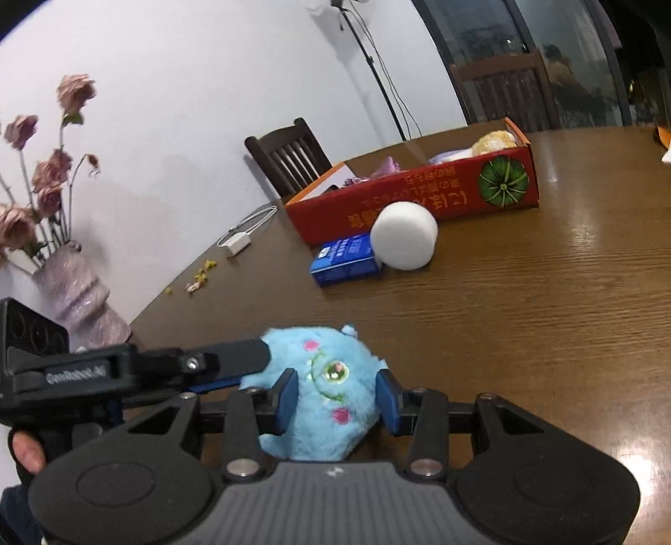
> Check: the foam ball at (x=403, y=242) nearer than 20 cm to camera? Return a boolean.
false
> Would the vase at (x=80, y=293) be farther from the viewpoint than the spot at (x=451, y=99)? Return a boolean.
false
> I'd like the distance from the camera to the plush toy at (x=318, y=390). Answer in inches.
approximately 5.3 in
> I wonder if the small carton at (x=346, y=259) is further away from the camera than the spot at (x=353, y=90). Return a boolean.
false
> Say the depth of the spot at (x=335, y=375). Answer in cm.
approximately 13.8 cm
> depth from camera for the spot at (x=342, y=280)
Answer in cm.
approximately 32.9 cm
